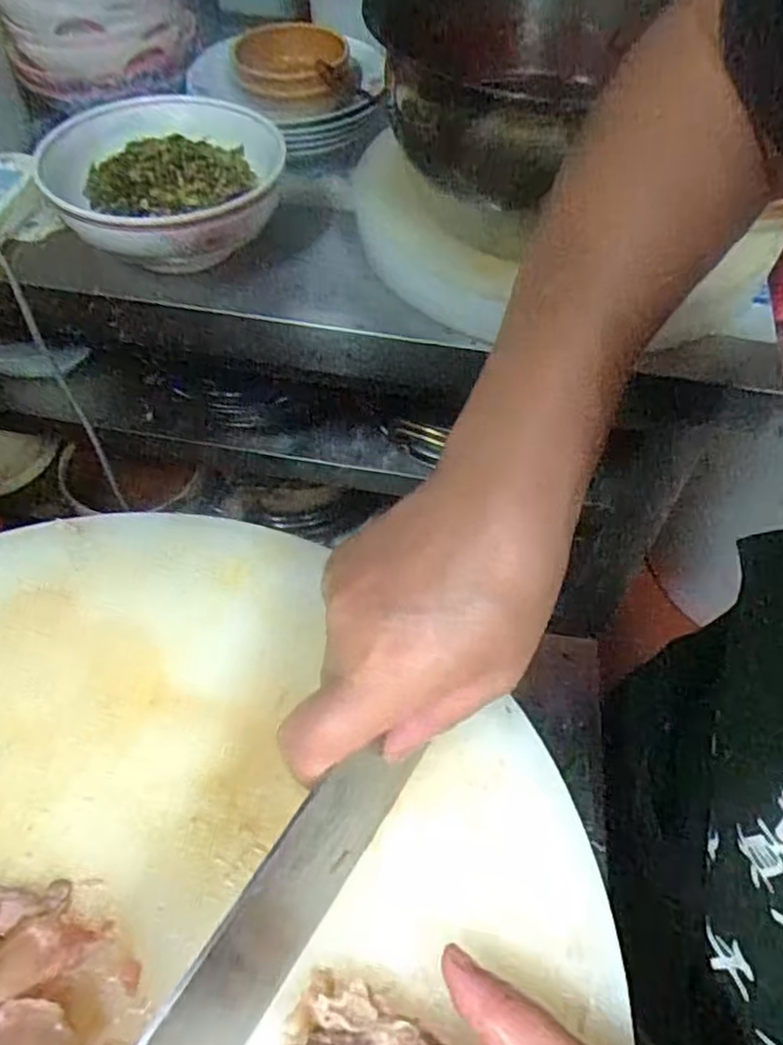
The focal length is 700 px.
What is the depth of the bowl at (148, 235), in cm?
63.2
